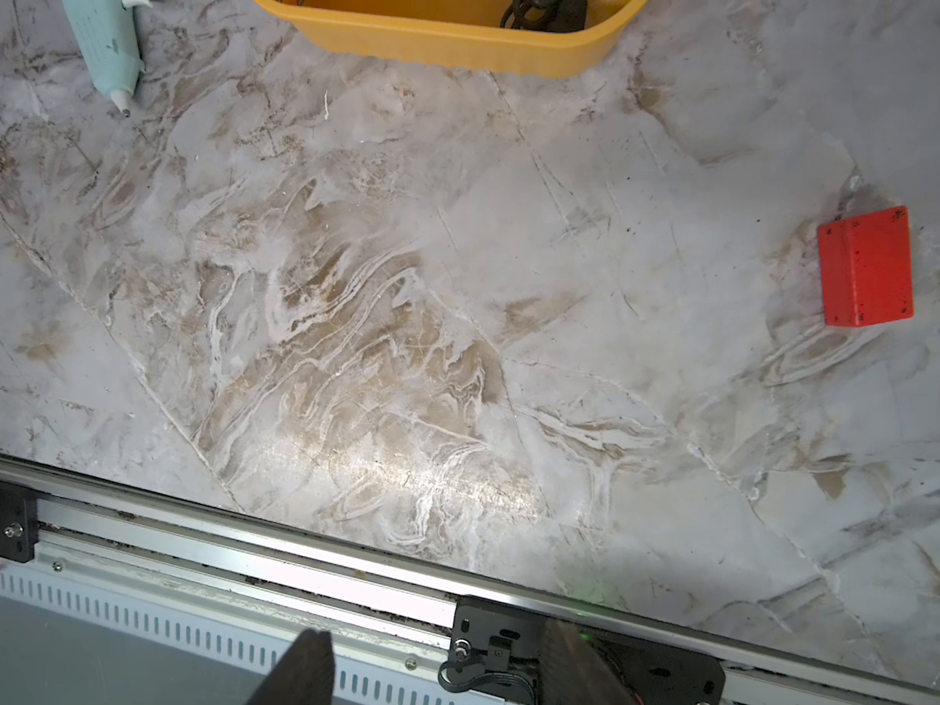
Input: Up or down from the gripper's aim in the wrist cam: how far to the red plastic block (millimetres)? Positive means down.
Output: -27
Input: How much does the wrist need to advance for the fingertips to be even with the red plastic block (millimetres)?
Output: 190
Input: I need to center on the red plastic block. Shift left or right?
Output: right
